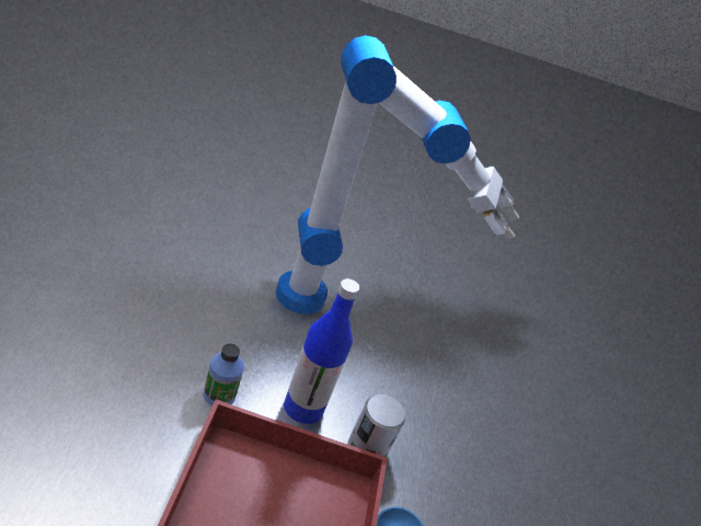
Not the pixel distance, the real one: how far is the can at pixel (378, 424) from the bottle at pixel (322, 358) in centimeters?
roughly 14.2 centimeters
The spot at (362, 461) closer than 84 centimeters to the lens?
no
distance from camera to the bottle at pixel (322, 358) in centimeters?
roughly 109.7 centimeters
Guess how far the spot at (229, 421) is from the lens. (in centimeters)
roughly 112.4 centimeters
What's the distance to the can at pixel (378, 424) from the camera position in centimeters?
roughly 110.2 centimeters
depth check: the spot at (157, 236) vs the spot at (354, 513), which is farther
the spot at (157, 236)
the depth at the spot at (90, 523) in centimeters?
roughly 95.3 centimeters
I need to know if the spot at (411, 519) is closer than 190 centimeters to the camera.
yes
